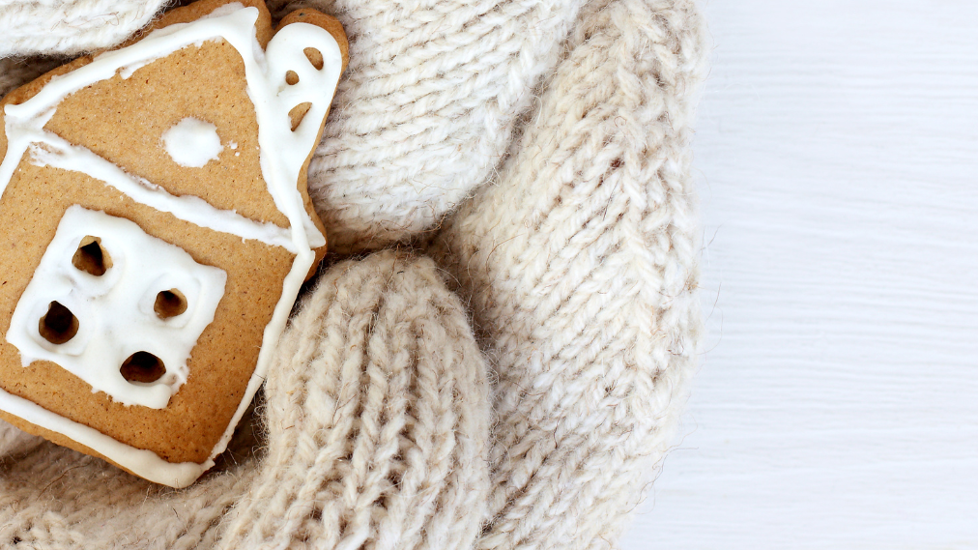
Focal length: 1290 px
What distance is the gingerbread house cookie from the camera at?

26.5cm

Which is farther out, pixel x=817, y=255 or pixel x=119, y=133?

Pixel x=817, y=255

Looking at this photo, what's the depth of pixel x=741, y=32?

32.7cm

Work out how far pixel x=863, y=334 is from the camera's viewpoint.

33.2cm

